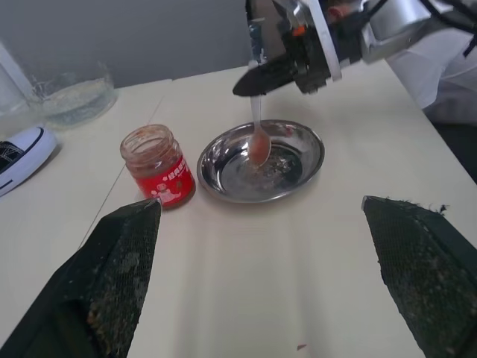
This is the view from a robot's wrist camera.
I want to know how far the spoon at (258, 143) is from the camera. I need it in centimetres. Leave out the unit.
34.0

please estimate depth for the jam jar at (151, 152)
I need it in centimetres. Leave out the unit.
27.9

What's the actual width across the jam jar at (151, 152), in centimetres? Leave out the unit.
5.4

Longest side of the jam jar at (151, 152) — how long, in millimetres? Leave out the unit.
89

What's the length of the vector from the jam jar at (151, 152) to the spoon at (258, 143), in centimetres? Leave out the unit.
12.3

